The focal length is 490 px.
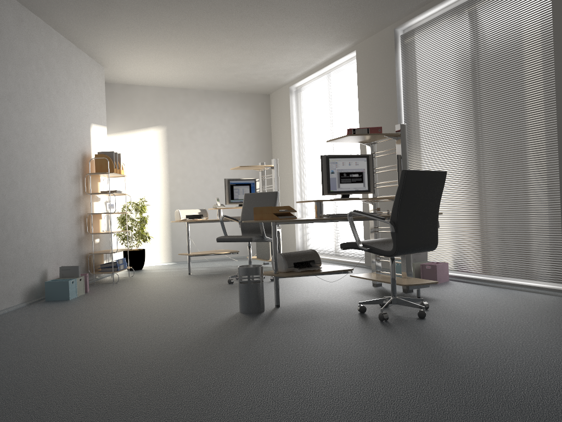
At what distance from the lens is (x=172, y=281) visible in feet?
19.8

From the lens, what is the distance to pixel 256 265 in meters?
4.06

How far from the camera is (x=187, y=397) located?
2.14 m

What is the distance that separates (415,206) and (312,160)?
478 cm

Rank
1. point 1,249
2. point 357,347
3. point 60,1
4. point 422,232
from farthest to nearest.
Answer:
1. point 60,1
2. point 1,249
3. point 422,232
4. point 357,347

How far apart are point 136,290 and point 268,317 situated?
88.3 inches

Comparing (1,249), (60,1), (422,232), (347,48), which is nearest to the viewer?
(422,232)

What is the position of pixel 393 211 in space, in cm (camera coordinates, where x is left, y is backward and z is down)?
(-77, -335, 0)

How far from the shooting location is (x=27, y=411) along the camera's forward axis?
6.77 ft

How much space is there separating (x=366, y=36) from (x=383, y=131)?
1.26 m

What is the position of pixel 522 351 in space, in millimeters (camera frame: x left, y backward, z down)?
(-1284, -2585, 748)

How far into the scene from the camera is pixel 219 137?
8.63 metres

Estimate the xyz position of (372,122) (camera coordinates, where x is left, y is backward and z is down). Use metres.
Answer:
(-1.18, -6.28, -1.14)

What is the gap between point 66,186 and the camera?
570 centimetres

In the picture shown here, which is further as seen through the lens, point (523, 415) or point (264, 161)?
point (264, 161)

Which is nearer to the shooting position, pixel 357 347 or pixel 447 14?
pixel 357 347

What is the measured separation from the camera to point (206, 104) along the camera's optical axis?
854 cm

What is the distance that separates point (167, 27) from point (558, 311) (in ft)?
16.0

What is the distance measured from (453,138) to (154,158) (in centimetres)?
494

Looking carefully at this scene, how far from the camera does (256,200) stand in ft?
19.5

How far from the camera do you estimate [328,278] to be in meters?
5.68

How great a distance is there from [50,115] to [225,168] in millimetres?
3642

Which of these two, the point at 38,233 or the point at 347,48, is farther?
the point at 347,48
